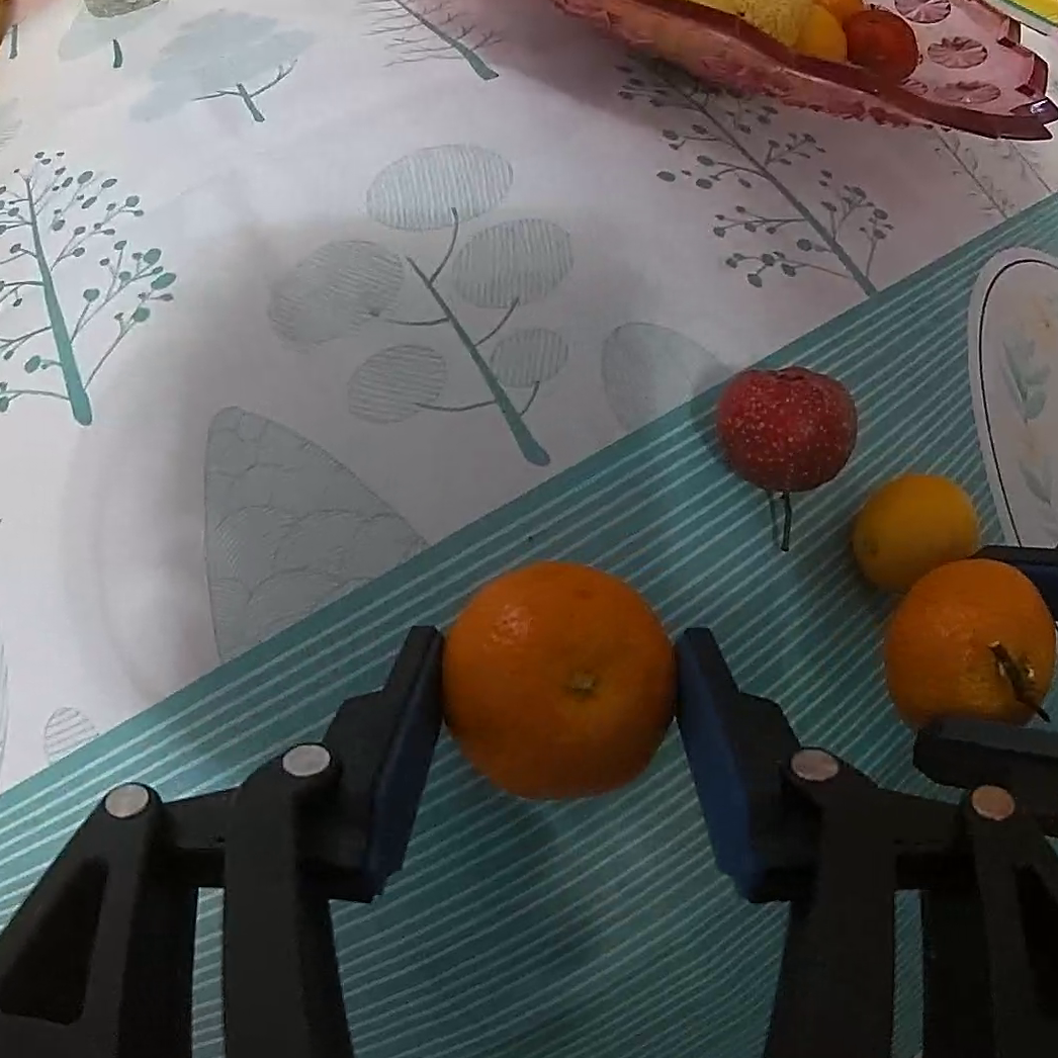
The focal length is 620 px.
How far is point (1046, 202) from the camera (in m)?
0.230
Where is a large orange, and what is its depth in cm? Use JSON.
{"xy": [559, 678], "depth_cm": 10.0}
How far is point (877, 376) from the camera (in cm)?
17.1
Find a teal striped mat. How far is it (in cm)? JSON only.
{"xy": [452, 935], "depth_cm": 11.4}
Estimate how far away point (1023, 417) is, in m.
0.180
